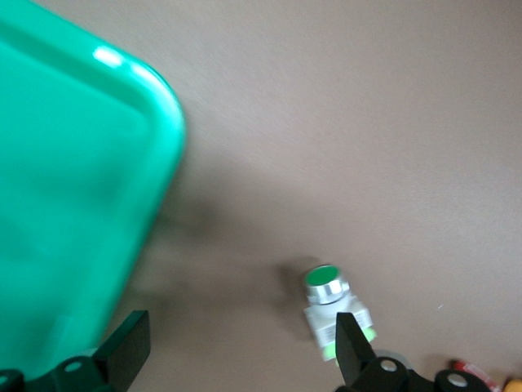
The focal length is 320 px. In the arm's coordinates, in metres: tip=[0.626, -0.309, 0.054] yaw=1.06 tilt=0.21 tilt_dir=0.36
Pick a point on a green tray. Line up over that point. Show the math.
Green tray: at (73, 204)
Spot straight below the gripper: (235, 269)
Offset right in the image ≈ -0.099 m
Offset up in the image ≈ 0.052 m
Image right, in the arm's axes = (cos(yaw), sin(yaw)) = (cos(1.06), sin(1.06)) = (0.489, 0.872)
Image up, in the arm's axes = (-sin(yaw), cos(yaw)) = (-0.872, 0.489)
Move = offset right * image right + offset up * image up = -0.099 * (0.489, 0.872) + 0.052 * (-0.872, 0.489) = (-0.094, -0.061) m
Goal = tip + move = (0.626, -0.309) + (-0.094, -0.061) = (0.532, -0.370) m
Length of the move = sqrt((-0.094)^2 + (-0.061)^2) = 0.112 m
Already lined up (within 0.02 m)? 0.112 >= 0.02, so no
